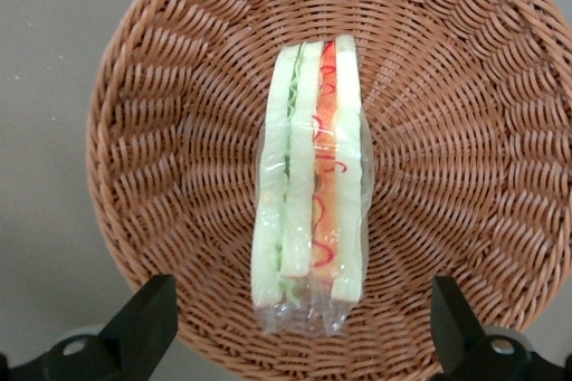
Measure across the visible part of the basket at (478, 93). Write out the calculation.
Physical size ≈ 28.9 cm
Edges: (121, 271), (560, 16)
Size in the image = √((560 - 121)² + (271 - 16)²) = 508 px
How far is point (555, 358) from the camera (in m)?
0.321
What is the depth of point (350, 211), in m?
0.192
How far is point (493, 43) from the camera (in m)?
0.252
